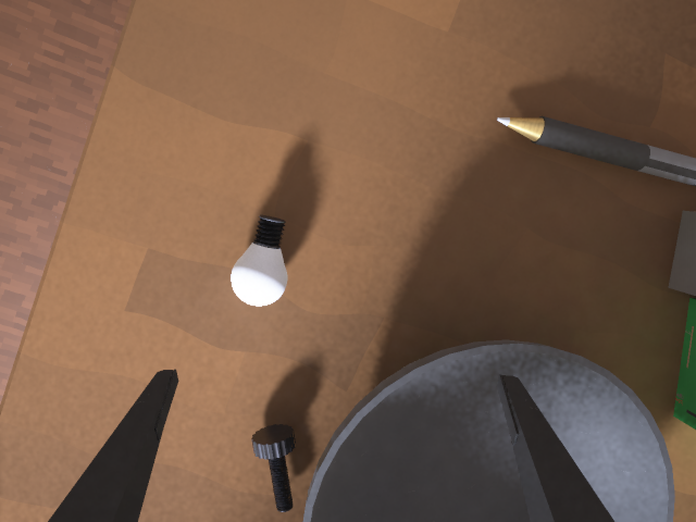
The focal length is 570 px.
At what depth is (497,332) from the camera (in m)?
0.278

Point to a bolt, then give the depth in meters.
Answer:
(275,450), 0.251 meters

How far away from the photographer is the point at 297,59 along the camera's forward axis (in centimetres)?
24.3

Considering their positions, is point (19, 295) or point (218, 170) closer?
point (218, 170)

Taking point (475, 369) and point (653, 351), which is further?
point (653, 351)

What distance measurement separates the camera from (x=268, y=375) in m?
0.265

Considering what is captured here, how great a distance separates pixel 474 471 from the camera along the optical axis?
0.932 ft

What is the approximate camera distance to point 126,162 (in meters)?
0.240

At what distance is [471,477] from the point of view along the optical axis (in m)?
0.284

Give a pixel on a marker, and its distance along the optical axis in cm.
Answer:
(605, 148), 25.7 cm

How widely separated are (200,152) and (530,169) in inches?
5.88

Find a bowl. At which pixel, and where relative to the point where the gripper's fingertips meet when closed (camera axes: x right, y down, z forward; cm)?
(467, 443), offset (6.1, 5.9, 13.0)

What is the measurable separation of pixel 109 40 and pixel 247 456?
875 millimetres

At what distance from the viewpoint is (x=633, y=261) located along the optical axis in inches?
11.11

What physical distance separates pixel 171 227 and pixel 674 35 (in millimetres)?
246

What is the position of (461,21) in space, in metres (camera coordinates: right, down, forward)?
(0.050, -0.105, 0.251)

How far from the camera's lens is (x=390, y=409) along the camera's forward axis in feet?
0.869

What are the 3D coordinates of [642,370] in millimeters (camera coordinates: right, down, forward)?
(150, 56, 293)

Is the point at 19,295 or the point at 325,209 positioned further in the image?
the point at 19,295

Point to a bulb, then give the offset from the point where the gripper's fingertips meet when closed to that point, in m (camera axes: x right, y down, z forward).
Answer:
(261, 265), offset (-0.033, -0.029, 0.083)

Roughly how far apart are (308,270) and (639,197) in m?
0.164
